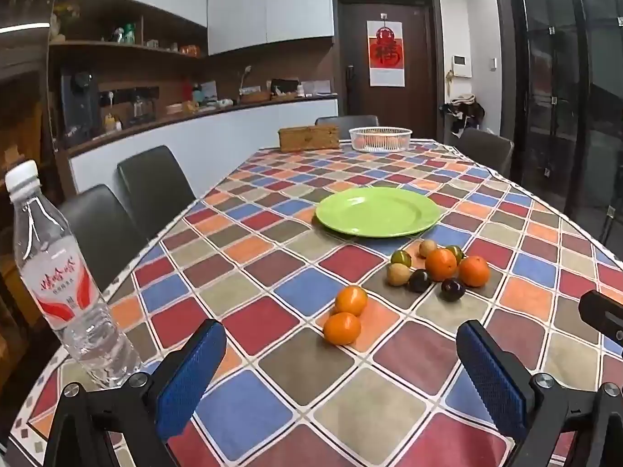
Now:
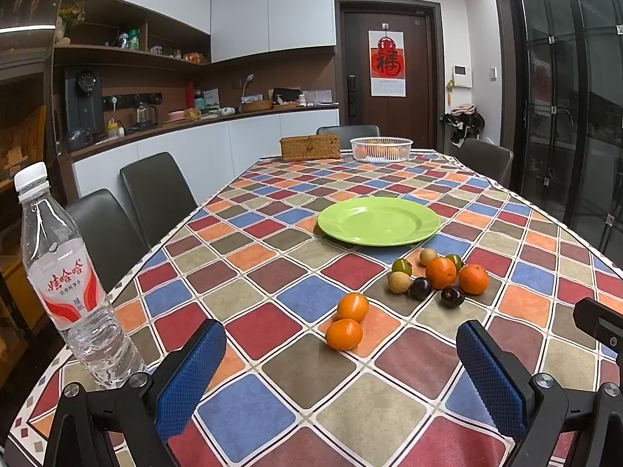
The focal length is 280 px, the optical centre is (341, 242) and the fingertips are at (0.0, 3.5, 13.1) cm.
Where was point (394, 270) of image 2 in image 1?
[394, 262]
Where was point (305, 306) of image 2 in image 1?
[302, 299]
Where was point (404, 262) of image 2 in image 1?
[403, 253]
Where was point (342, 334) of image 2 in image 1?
[340, 328]
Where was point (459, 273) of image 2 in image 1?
[459, 265]
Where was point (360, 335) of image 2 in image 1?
[359, 329]
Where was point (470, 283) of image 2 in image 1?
[471, 275]
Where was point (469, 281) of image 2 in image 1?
[470, 273]
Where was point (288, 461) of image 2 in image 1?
[285, 459]
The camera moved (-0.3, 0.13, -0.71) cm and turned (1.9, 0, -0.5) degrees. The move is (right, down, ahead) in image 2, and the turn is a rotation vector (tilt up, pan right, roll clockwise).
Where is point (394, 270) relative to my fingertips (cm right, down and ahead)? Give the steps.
In image 1: (394, 262)
Lens distortion: small
With the camera's turn undone = (394, 262) rotated by (-1.9, 0, 0.5) degrees = (394, 272)
Disparity in y = 272 − 270 = 2 px, too small to triangulate
Depth ≈ 35.3 cm
Right of the camera = (x − centre x) × depth / focal length = (394 − 341) × 35.3 / 280 = 6.7 cm
Down from the camera = (y − centre y) × depth / focal length = (270 − 242) × 35.3 / 280 = 3.5 cm
From the fingertips = (right, down, depth) − fingertips = (6.7, 3.5, 35.3) − (0.0, 3.5, 13.1) = (6.7, 0.0, 22.2) cm
Between the fingers? no
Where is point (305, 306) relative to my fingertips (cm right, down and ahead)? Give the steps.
In image 1: (302, 299)
Lens distortion: small
With the camera's turn undone = (302, 299) rotated by (-1.9, 0, 0.5) degrees = (301, 308)
Disparity in x = 301 − 305 = -4 px, too small to triangulate
Depth ≈ 32.2 cm
Right of the camera ≈ -4.3 cm
Down from the camera ≈ 7.5 cm
From the fingertips = (right, down, depth) − fingertips = (-4.3, 7.5, 32.2) − (0.0, 3.5, 13.1) = (-4.3, 4.0, 19.1) cm
Between the fingers? no
